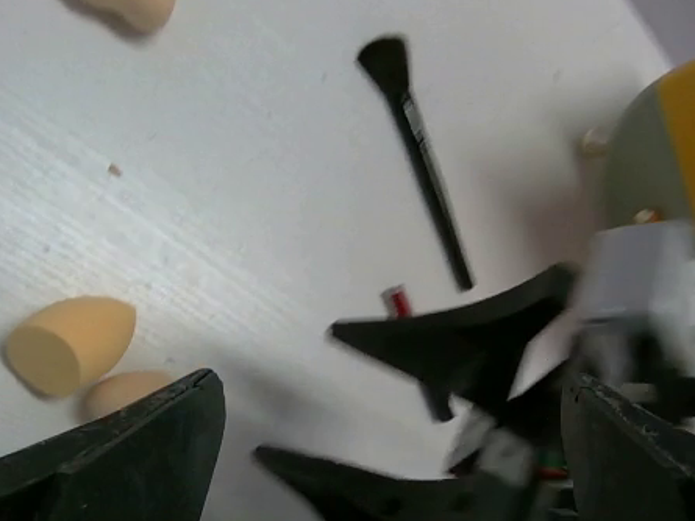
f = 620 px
Compared with the jaws, is the beige sponge at [74, 340] on the left or the right?
left
Does the TCP fall short of the beige sponge at [74, 340] after 0.06m along its heading?
yes
